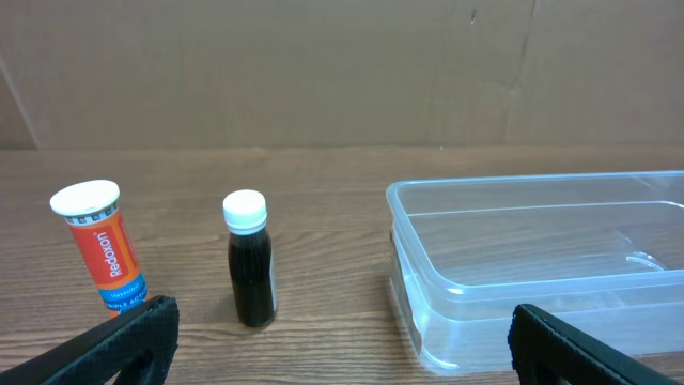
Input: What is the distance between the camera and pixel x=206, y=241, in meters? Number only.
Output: 0.382
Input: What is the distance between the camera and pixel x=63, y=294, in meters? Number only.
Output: 0.311
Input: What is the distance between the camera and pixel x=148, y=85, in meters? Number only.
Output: 0.533
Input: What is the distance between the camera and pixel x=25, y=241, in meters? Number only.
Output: 0.374
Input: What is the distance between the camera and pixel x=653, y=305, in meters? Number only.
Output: 0.219
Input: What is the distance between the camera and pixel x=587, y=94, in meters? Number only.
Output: 0.620
